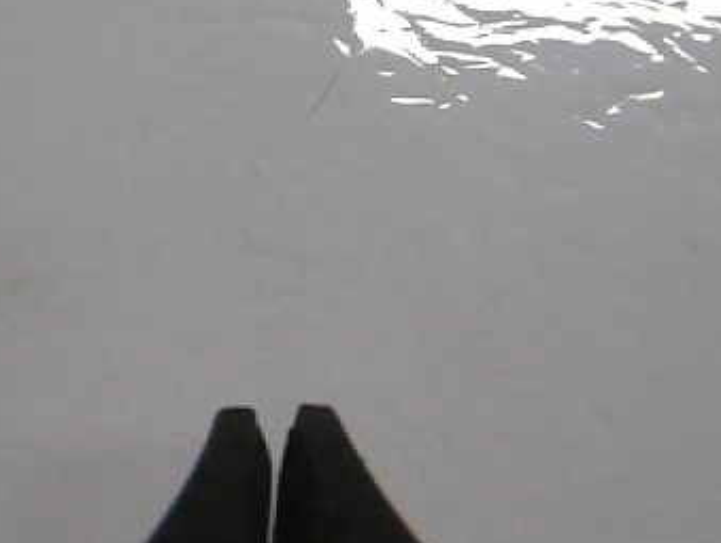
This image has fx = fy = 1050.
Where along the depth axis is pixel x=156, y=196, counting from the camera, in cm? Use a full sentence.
Along the camera's viewing axis, pixel x=156, y=196 is 27cm out.
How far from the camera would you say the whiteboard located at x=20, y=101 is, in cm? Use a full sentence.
Relative to the camera, the whiteboard located at x=20, y=101 sits at a depth of 28cm.
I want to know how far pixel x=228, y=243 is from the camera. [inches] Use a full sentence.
Relative to the camera, pixel x=228, y=243 sits at a depth of 11in.
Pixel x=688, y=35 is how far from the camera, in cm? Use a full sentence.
From the lens, pixel x=688, y=35 is about 30cm away.
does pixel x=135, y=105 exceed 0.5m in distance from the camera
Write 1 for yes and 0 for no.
0
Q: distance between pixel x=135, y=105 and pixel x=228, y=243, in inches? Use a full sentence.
Measured point to point, pixel x=135, y=105 and pixel x=228, y=243 are 2in apart.
